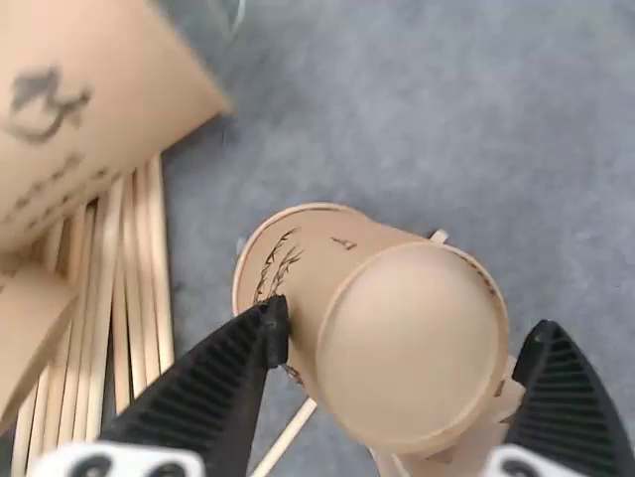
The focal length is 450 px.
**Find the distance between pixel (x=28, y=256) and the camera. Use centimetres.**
I'd estimate 16.1 centimetres.

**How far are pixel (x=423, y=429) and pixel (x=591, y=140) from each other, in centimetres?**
That's roughly 16.7 centimetres.

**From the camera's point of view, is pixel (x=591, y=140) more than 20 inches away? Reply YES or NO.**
NO

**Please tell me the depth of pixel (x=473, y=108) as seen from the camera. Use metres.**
Approximately 0.203 metres.

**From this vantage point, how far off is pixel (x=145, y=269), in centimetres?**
The camera is 19.2 centimetres from pixel (x=145, y=269).

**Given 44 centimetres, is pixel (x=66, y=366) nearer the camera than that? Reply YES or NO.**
YES

